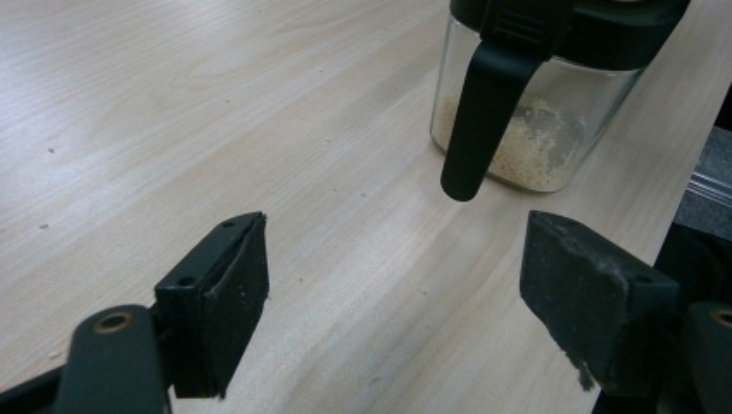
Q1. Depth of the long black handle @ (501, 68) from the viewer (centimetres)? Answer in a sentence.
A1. The long black handle @ (501, 68) appears at a camera distance of 11.4cm.

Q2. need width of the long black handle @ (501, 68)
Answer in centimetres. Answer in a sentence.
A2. A gripper closing on the long black handle @ (501, 68) needs an opening of about 1.7cm.

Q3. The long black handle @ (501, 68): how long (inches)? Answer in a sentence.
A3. The longest measurement of the long black handle @ (501, 68) is around 2.2in.

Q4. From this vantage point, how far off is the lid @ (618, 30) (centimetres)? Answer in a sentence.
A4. The lid @ (618, 30) appears at a camera distance of 11.0cm.

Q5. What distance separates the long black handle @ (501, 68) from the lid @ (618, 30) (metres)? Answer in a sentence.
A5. Going straight from the long black handle @ (501, 68) to the lid @ (618, 30) covers 0.035m.

